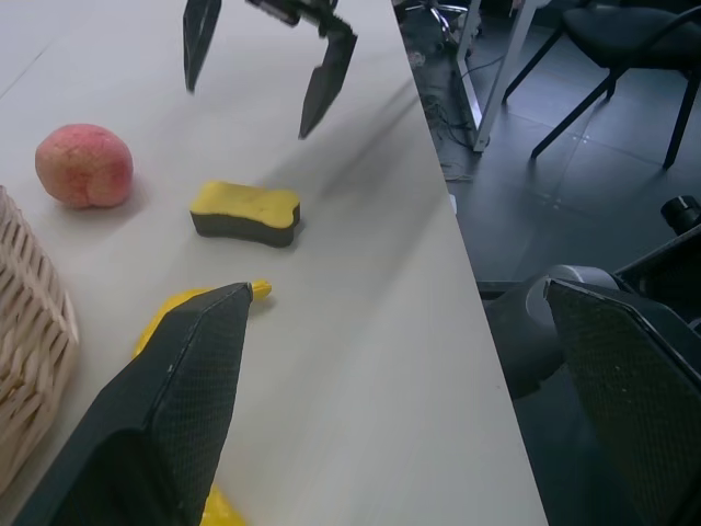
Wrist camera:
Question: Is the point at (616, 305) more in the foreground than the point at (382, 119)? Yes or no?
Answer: yes

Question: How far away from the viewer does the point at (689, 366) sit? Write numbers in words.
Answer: six centimetres

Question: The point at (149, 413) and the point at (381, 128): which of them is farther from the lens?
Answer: the point at (381, 128)

